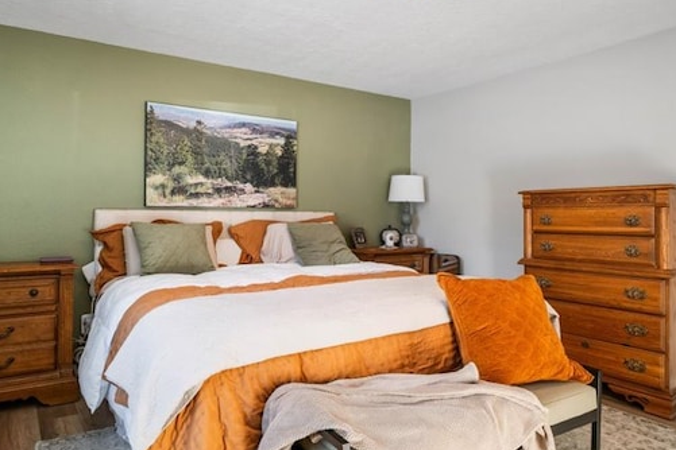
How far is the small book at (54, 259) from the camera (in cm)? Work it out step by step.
Edge pixels: (39, 260), (73, 259)
Actual size ≈ 22.1 cm
Apparent size = √((73 − 39)² + (260 − 259)²) = 34 px
Focal length ≈ 470 px
Distance from the camera = focal length × actual size / apparent size = 470 × 22.1 / 34 = 305.5 cm
